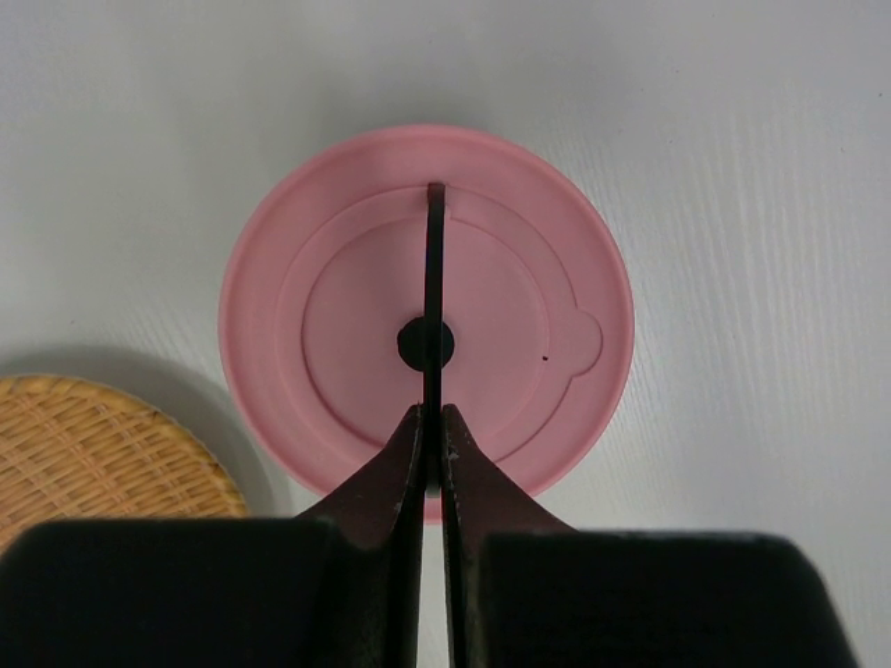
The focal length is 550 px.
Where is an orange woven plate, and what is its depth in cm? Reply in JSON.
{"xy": [88, 451], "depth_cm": 24.4}
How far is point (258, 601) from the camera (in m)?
0.031
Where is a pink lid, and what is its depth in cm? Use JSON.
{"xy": [323, 285], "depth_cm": 16.1}
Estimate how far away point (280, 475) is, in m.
0.264
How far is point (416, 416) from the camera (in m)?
0.131
